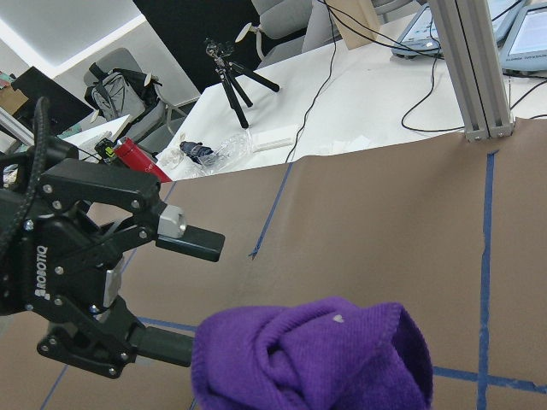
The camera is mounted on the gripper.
Q1. depth of the surface at (283, 37) relative to the surface at (238, 66), how much more
In inches, please. Just the number.
A1. 44.7

Q2. depth of the surface at (256, 220) relative to the surface at (524, 182), how much more
In inches, please. Just the number.
A2. 10.5

Q3. closer to camera: the surface at (239, 292) or the surface at (280, 131)?
A3. surface at (239, 292)

Q4. How far does the surface at (241, 146) lie from the point of view of this shot, in inches? Just the number.
A4. 49.1

Q5. If you stretched a string from the surface at (241, 146) straight to the surface at (256, 220), how long would it be, in inches? Just the number.
A5. 18.9

Q6. dist the surface at (238, 66) to the surface at (283, 37), in inches? Just the number.
A6. 50.6

Q7. In the actual world, the surface at (239, 292) is how far from the surface at (280, 131), in inches? Just the number.
A7. 24.3

